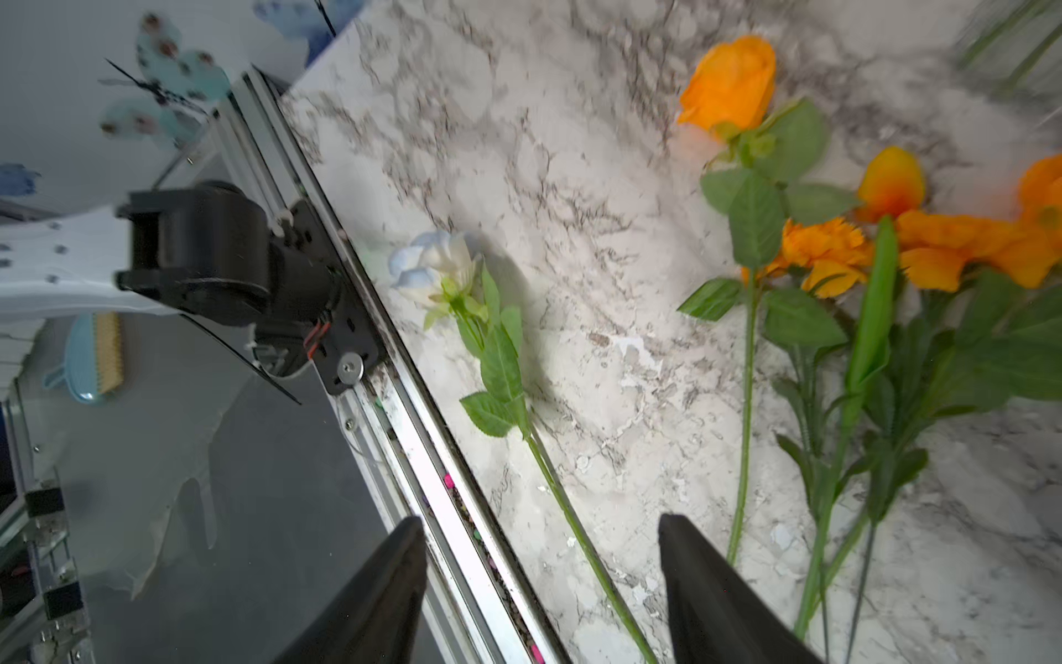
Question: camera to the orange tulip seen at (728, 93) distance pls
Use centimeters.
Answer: 24.4 centimeters.

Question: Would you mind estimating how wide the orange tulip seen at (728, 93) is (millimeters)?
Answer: 52 millimeters.

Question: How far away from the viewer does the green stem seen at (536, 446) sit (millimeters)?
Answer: 311 millimeters.

